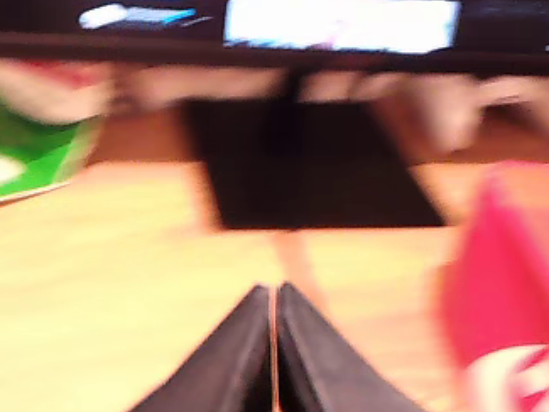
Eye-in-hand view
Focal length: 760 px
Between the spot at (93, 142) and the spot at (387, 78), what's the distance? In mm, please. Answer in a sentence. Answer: In the real scene, the spot at (93, 142) and the spot at (387, 78) are separated by 288 millimetres, point to point.
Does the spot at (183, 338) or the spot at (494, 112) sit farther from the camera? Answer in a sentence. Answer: Of the spot at (183, 338) and the spot at (494, 112), the one sitting further away is the spot at (494, 112).
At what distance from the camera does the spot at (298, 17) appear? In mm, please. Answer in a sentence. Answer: Looking through the camera, the spot at (298, 17) is about 483 millimetres away.
